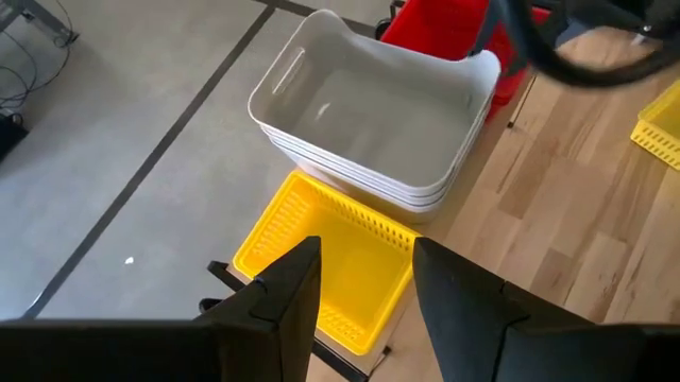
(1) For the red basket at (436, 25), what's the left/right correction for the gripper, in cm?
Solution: 10.8 cm right.
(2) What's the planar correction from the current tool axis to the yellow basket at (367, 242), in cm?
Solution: 1.6 cm right; 12.2 cm down.
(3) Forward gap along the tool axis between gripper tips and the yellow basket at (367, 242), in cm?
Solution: Roughly 23.8 cm.
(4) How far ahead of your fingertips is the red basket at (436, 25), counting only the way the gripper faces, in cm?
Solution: Roughly 38.6 cm.
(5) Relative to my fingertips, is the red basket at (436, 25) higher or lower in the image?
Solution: Higher.
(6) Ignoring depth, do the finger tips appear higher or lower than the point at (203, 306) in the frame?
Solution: Higher.
